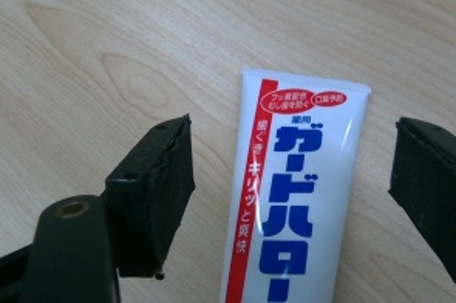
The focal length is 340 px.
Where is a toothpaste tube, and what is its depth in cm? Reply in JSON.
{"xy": [302, 110], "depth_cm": 14.9}
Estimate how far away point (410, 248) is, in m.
0.15
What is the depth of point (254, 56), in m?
0.17
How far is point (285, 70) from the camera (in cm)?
16.8
